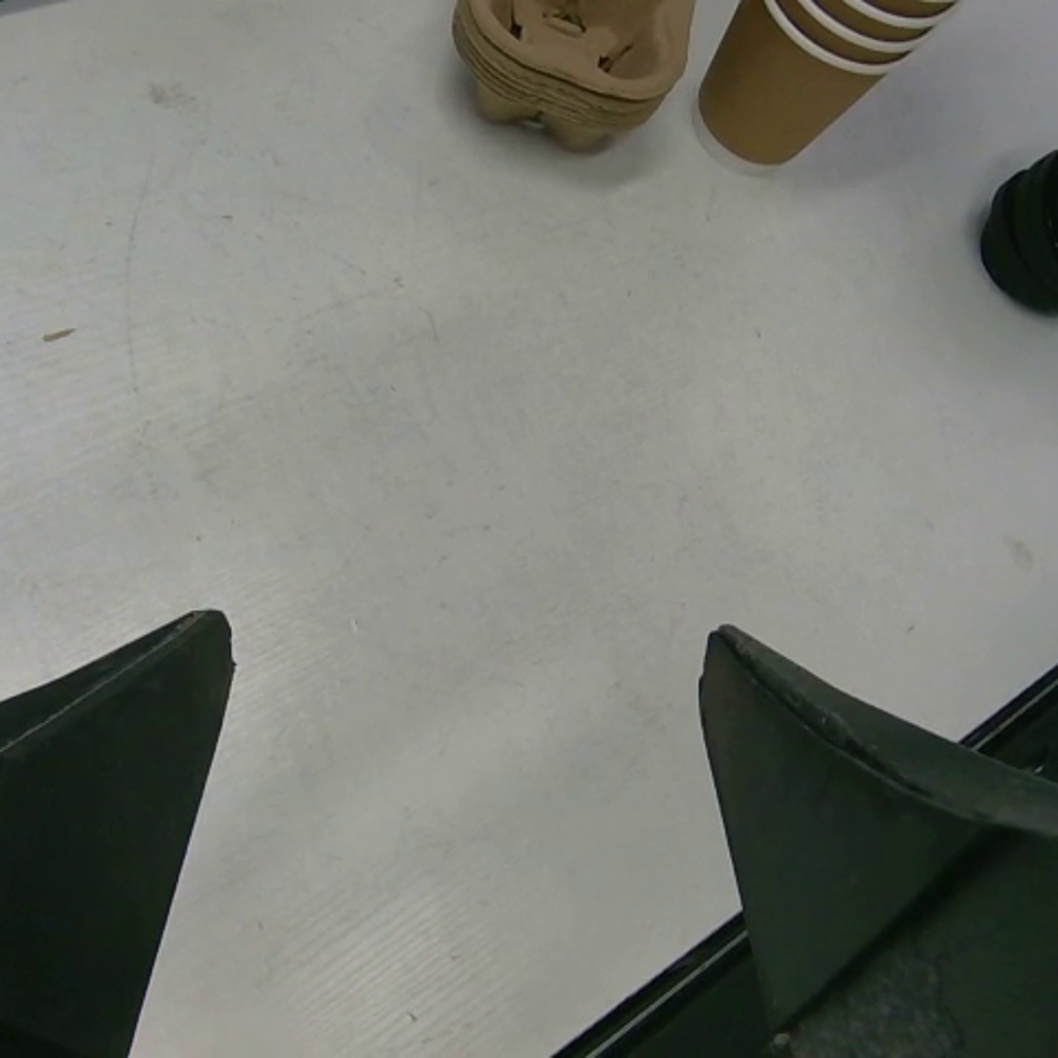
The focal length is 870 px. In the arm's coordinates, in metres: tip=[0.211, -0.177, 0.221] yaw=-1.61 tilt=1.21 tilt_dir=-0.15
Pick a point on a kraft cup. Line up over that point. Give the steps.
Kraft cup: at (776, 89)
Where the gripper would land: (342, 736)
Error right in the picture ≈ 0.185 m
Error up in the picture ≈ 0.308 m
Picture right, in the arm's axes = (cos(yaw), sin(yaw)) = (cos(-1.61), sin(-1.61)) = (-0.039, -0.999)
Picture up, in the arm's axes = (-sin(yaw), cos(yaw)) = (0.999, -0.039)
Move = error right × picture right + error up × picture up = 0.185 × (-0.039, -0.999) + 0.308 × (0.999, -0.039) = (0.300, -0.197) m
New position = tip + move = (0.211, -0.177) + (0.300, -0.197) = (0.511, -0.374) m
Length of the move = √(0.300² + (-0.197)²) = 0.359 m
Lined up already (within 0.02 m)? 0.359 ≥ 0.02, so no
